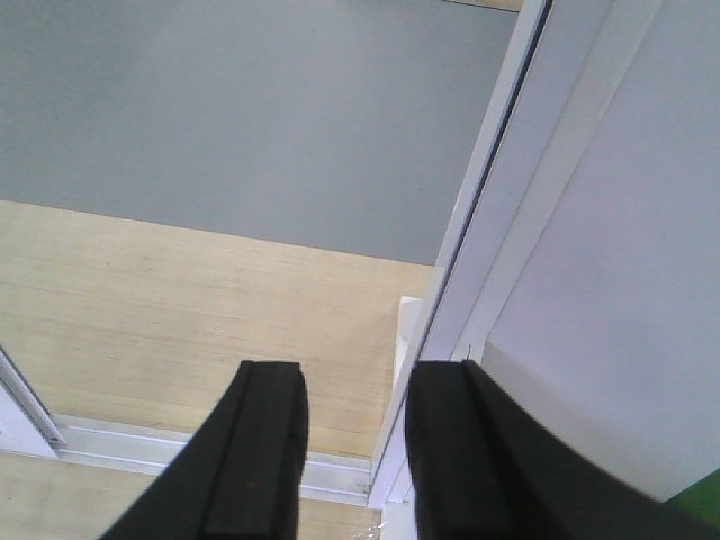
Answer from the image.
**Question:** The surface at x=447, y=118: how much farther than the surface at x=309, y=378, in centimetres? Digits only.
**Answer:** 70.0

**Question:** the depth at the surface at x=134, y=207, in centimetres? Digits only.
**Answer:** 145.1

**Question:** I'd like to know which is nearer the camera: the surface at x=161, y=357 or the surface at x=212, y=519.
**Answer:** surface at x=212, y=519

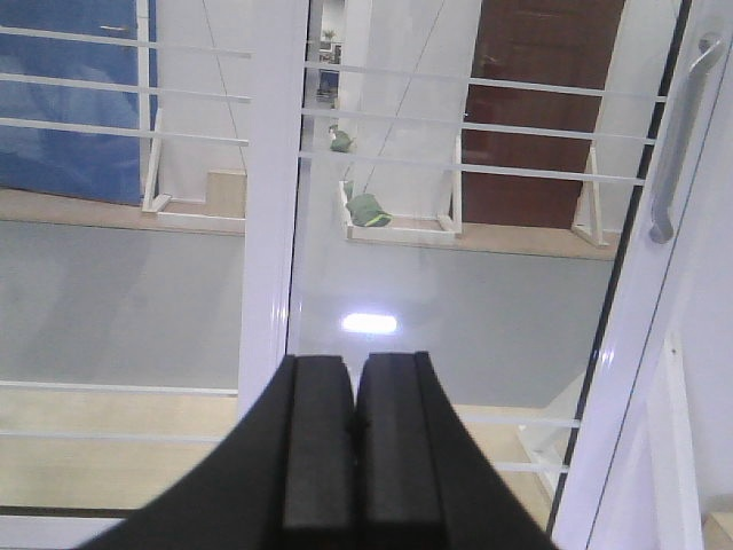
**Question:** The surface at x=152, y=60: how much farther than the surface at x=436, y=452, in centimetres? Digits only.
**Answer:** 72.0

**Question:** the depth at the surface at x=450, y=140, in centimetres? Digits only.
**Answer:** 83.8

